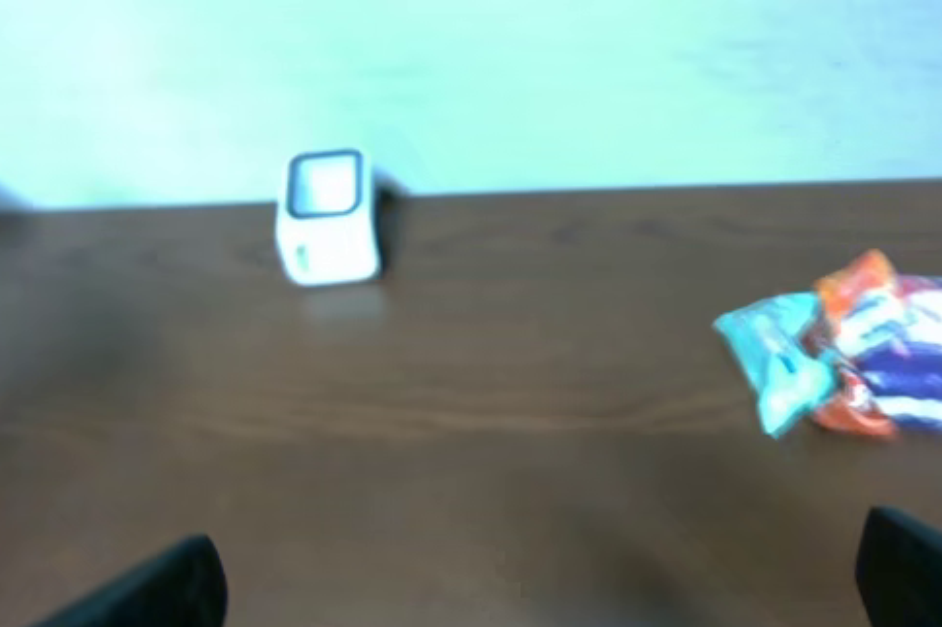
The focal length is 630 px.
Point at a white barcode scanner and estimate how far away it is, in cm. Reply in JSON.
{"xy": [325, 214], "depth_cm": 59.0}
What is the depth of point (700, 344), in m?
0.53
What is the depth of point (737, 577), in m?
0.38
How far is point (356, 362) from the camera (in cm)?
54.0
